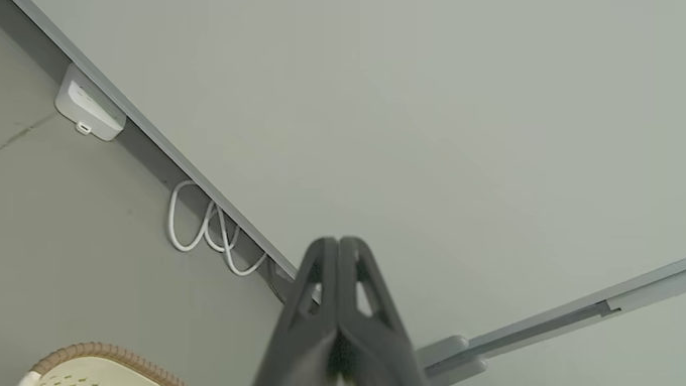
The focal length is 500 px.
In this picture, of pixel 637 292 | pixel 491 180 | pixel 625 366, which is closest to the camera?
pixel 491 180

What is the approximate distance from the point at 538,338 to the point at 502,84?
1.659 feet

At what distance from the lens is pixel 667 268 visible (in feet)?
2.554

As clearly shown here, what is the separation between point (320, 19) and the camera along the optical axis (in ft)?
2.036

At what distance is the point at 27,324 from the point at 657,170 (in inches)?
32.25

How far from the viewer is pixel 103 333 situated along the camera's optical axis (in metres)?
0.584

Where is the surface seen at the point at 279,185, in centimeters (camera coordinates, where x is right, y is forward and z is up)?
(-9.7, 75.9, 1.0)

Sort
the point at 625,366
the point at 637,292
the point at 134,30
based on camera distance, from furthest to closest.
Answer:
the point at 625,366 → the point at 637,292 → the point at 134,30

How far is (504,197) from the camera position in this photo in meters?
0.735

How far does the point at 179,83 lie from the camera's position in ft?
2.240

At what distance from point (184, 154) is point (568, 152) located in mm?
555

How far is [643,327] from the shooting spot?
0.850 meters

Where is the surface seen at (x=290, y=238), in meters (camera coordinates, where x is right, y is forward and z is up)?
(-0.088, 0.814, -0.075)

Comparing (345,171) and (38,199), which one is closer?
(38,199)

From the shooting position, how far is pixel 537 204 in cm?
73.6

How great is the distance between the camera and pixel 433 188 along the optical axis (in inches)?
29.08

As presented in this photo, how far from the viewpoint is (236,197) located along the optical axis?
0.779 metres

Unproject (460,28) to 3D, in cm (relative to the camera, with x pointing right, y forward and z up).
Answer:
(14.4, 61.0, 20.1)

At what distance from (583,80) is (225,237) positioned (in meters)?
0.593

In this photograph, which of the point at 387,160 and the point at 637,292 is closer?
the point at 387,160

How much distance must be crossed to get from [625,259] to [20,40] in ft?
3.177

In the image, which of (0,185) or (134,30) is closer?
(0,185)

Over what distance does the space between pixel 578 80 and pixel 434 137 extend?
19.6 centimetres
